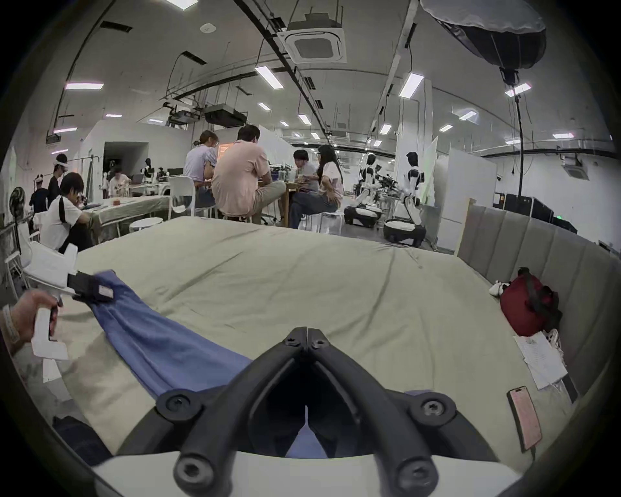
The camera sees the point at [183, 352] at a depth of 23.1 centimetres.
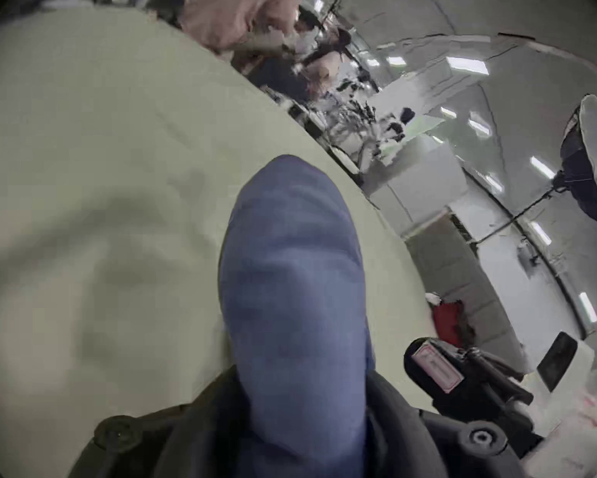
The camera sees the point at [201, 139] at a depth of 25.9 centimetres.
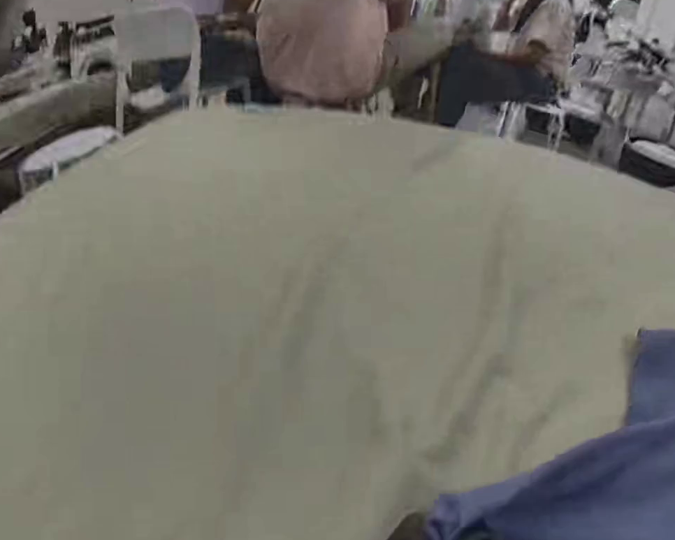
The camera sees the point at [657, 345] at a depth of 27.1 centimetres.
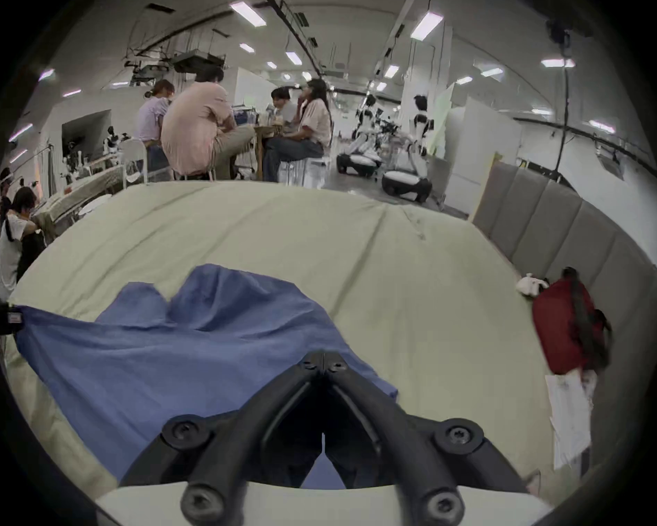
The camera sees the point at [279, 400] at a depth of 6.4 centimetres.
